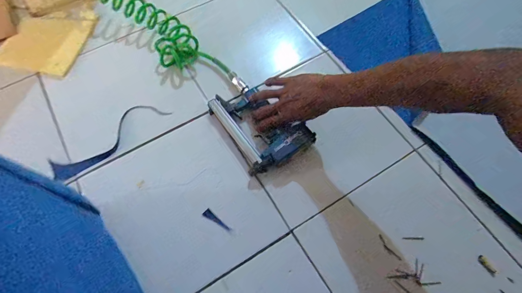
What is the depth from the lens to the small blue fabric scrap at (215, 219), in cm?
53.5
